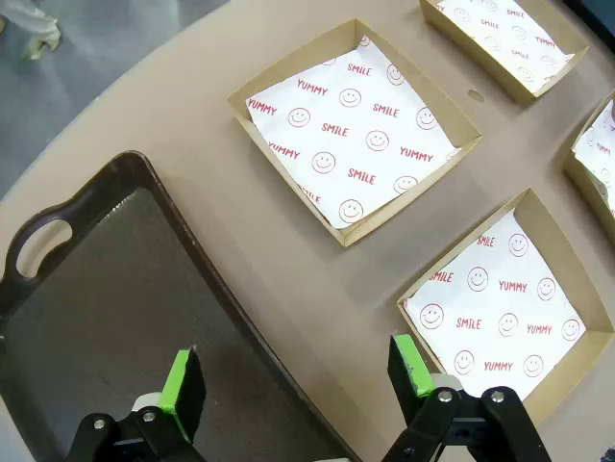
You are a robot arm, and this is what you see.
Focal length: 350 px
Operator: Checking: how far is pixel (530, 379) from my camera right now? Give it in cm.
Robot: 21.7
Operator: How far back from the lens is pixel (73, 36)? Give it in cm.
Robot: 128.2
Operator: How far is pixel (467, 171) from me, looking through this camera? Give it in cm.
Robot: 25.1
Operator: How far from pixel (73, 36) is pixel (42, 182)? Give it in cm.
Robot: 164.3
